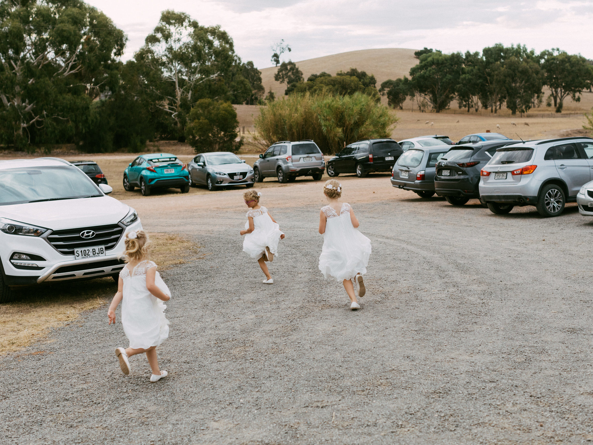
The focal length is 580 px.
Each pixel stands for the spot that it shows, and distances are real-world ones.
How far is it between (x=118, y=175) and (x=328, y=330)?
3336 centimetres

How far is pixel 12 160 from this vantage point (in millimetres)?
9693

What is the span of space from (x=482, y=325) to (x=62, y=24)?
54910 millimetres

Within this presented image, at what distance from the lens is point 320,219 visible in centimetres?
678

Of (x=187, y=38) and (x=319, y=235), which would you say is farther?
(x=187, y=38)

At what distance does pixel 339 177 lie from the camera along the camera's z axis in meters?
29.3

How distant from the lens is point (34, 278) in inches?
286

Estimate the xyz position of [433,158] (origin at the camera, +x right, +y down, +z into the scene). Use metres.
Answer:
(4.11, -1.93, 17.49)

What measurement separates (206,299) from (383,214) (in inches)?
339

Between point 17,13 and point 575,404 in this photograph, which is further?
point 17,13

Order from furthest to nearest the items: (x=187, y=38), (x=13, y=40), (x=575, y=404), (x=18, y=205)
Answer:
(x=187, y=38) → (x=13, y=40) → (x=18, y=205) → (x=575, y=404)

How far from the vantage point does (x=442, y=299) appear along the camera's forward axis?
6.90m

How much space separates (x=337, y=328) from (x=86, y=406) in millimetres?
2576

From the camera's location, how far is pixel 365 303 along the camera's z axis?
22.7 ft

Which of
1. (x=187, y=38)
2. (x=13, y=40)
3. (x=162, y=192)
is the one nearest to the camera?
(x=162, y=192)

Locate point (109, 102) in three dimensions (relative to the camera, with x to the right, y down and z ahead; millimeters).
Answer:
(-19177, -12312, 59554)

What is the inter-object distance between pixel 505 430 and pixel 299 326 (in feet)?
8.96

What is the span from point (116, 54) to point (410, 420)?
63350mm

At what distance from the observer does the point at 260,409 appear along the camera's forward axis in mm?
4082

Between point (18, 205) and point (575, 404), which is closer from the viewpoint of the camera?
point (575, 404)

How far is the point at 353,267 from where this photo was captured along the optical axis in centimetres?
661

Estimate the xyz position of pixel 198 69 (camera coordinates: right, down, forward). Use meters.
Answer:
(-10.64, -16.72, 63.32)

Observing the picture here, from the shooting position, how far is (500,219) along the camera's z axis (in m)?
13.6
